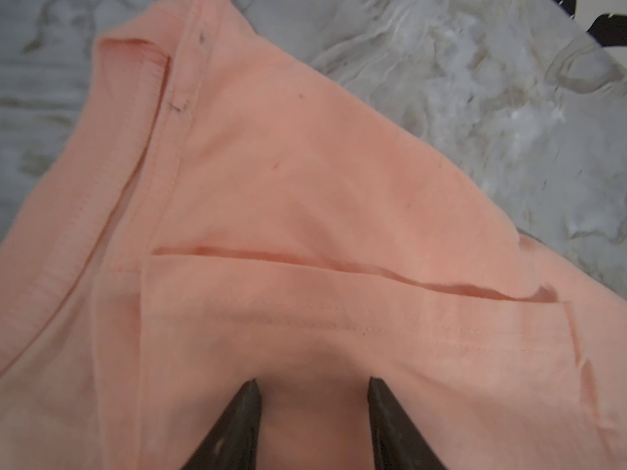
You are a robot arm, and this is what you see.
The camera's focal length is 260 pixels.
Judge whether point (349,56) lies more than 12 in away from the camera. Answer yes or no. No
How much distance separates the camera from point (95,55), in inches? 4.3 in
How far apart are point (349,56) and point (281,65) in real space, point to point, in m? 0.041 m
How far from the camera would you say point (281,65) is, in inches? 4.9 in
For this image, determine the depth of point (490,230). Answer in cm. 13.4 cm
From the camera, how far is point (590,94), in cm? 19.9 cm
